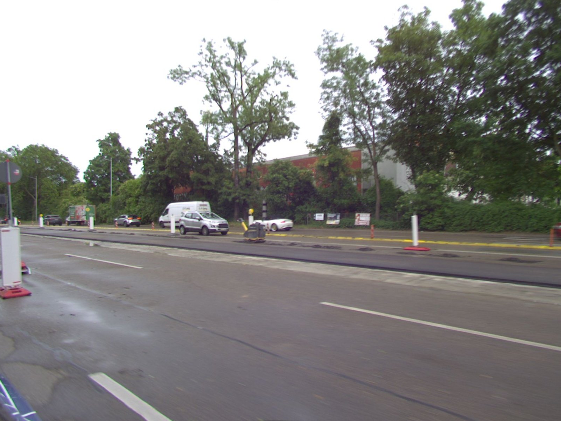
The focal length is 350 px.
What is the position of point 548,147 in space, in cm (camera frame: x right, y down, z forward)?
(1516, -347, 1989)

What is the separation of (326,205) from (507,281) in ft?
76.7

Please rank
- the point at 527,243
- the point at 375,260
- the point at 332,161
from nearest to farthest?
the point at 375,260 → the point at 527,243 → the point at 332,161

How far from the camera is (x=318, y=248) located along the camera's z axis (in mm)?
13772

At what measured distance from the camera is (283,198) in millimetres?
30296

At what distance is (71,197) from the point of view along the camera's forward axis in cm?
7175

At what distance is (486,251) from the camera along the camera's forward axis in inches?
477

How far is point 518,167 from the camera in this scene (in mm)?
22193

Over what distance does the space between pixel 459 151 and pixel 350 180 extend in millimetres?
7933

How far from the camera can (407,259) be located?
34.2 feet

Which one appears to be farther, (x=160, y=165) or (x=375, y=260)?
(x=160, y=165)

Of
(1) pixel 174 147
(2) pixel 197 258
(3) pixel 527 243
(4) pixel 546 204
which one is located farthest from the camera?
(1) pixel 174 147

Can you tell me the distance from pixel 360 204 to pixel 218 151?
1603 centimetres

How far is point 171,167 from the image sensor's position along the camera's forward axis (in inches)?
1440

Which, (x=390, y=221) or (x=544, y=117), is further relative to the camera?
(x=390, y=221)

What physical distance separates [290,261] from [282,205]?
2260 cm

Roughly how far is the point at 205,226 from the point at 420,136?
15.7m

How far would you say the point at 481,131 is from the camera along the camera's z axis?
63.3 ft

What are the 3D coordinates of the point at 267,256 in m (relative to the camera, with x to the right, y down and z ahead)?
(-0.45, 1.52, 11.97)

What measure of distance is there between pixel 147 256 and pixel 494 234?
58.5 feet

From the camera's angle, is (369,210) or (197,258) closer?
(197,258)

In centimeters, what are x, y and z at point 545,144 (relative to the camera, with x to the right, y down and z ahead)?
(1552, -373, 2060)

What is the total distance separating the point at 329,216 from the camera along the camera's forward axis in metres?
28.1
